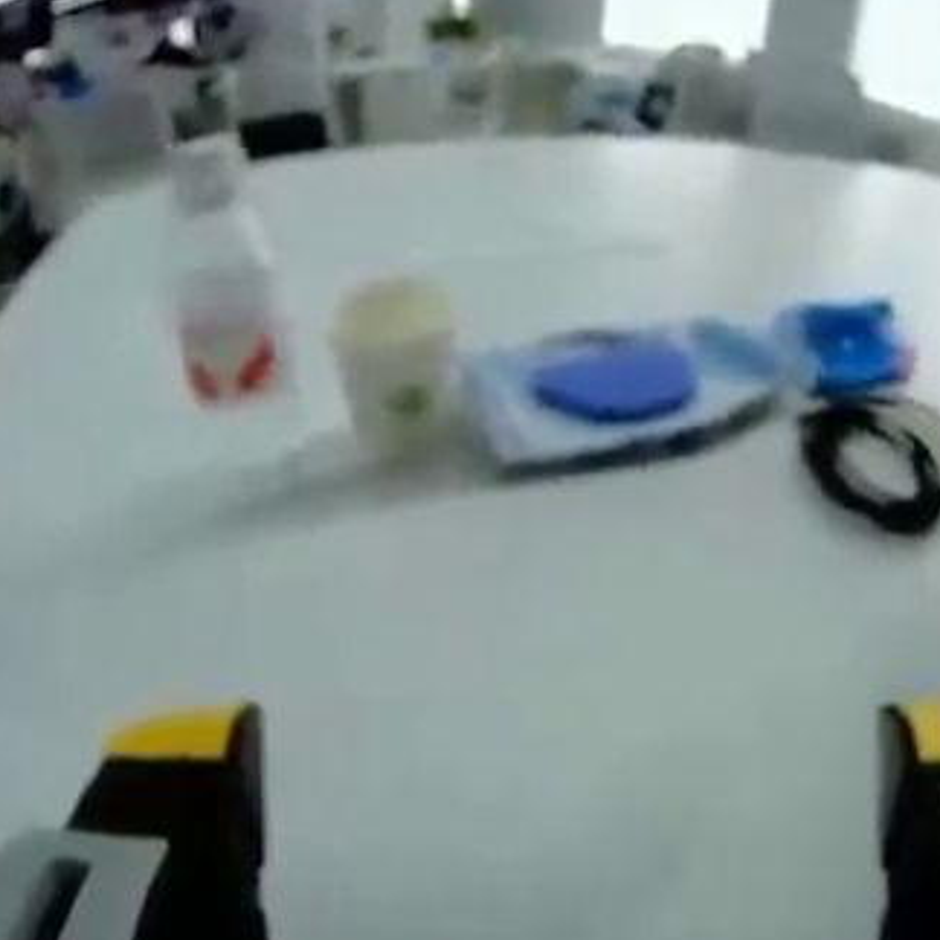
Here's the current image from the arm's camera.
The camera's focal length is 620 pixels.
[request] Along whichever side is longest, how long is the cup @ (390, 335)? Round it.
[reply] Around 9 centimetres
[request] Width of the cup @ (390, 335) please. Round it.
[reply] Around 5 centimetres
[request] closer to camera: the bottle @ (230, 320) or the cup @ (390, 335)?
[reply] The bottle
